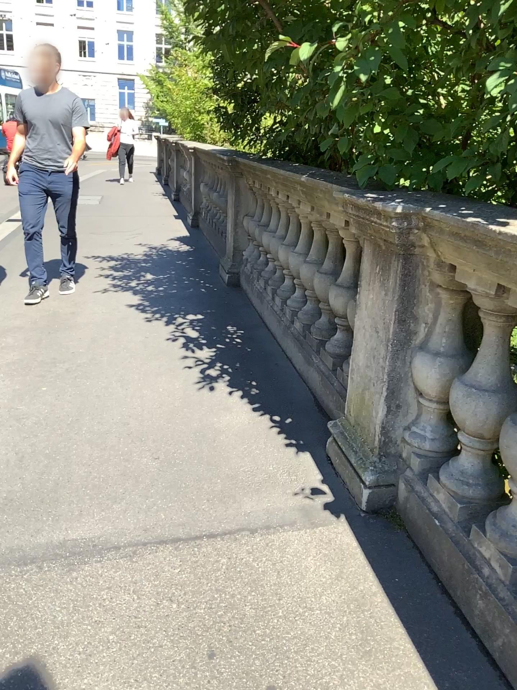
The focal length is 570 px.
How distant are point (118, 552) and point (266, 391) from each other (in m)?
1.30

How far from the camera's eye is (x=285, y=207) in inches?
141

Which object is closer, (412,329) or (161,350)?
(412,329)

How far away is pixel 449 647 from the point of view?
1.50 m

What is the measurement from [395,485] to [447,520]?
276 mm

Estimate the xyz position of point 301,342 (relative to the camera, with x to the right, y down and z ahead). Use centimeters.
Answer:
(23, 0, 313)

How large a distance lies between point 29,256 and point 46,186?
532mm

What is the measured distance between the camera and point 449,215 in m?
1.53

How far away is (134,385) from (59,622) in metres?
1.52

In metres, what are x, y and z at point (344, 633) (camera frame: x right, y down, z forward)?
(0.23, 0.78, 1.54)

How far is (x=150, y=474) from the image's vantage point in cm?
222

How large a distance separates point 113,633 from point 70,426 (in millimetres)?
1196

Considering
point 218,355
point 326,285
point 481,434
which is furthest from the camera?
point 218,355

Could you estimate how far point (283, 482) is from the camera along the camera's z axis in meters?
2.19

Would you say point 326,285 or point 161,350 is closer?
point 326,285

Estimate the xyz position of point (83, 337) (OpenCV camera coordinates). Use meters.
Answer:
(-1.10, -0.04, 3.60)

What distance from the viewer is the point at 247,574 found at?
1.74 meters

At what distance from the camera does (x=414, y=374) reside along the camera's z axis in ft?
6.32

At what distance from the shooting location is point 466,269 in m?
1.56

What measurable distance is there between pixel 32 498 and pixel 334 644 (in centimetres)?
118

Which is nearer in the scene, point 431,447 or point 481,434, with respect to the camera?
point 481,434

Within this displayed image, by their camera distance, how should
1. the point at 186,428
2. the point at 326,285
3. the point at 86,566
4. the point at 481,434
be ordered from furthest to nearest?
the point at 326,285, the point at 186,428, the point at 86,566, the point at 481,434

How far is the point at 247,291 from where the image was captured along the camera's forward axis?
463cm
